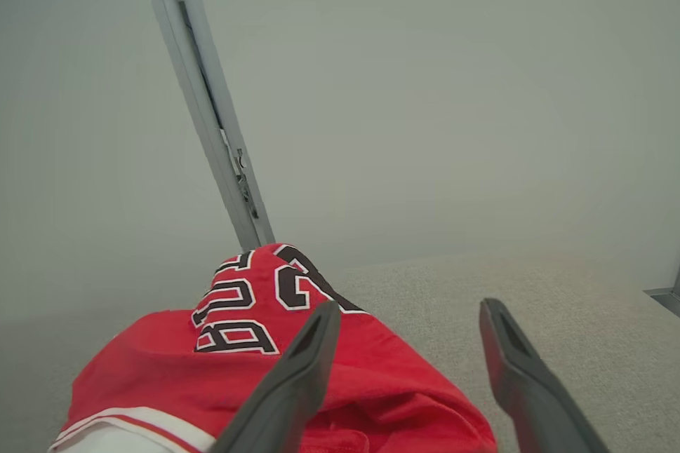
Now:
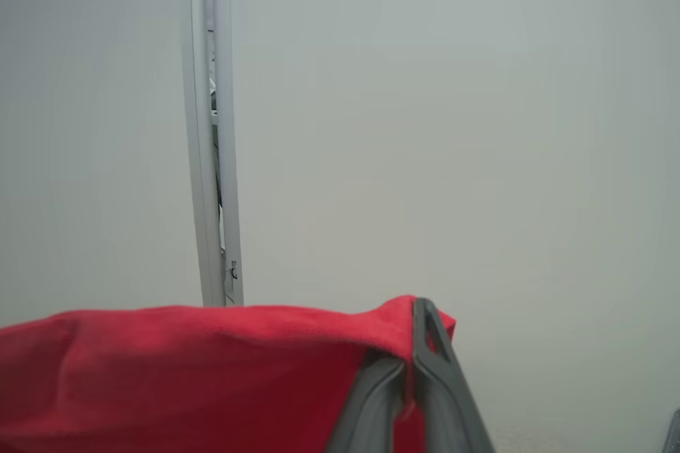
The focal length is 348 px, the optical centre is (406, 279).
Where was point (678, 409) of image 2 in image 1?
out of view
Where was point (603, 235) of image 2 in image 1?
[612, 53]
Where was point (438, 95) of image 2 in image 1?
out of view
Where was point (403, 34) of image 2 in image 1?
out of view
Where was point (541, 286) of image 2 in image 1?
[550, 122]
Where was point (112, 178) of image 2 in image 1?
[97, 86]
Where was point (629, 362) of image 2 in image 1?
[643, 190]
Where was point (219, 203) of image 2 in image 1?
[207, 91]
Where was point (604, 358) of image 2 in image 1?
[618, 190]
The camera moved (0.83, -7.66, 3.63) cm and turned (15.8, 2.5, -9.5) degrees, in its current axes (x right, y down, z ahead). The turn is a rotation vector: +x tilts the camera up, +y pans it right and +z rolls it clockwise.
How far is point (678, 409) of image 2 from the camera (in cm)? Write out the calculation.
Match in image 1: out of view, so can't triangulate
Estimated depth ≈ 77.3 cm
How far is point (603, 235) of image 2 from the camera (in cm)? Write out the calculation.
Match in image 1: (612, 53)
Lens distortion: too large to triangulate
Estimated depth ≈ 67.1 cm
